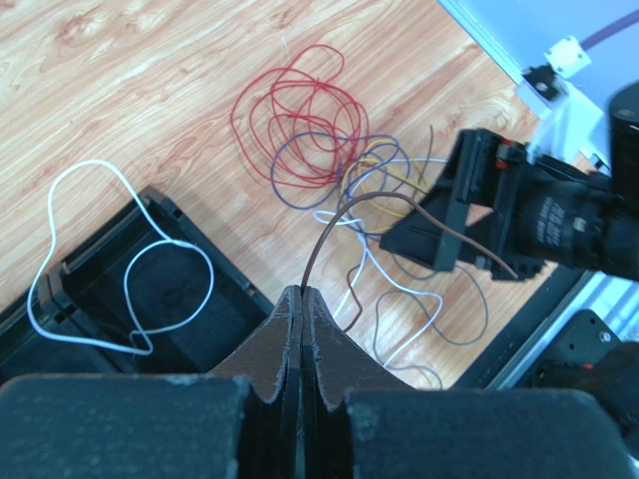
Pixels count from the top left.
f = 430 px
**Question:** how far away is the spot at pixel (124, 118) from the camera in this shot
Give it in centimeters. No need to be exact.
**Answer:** 44 centimeters

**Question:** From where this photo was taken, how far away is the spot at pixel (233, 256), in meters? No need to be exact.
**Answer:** 0.44 meters

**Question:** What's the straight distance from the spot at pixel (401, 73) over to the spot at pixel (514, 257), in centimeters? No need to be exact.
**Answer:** 29 centimeters

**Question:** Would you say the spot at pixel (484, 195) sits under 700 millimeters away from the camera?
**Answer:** yes

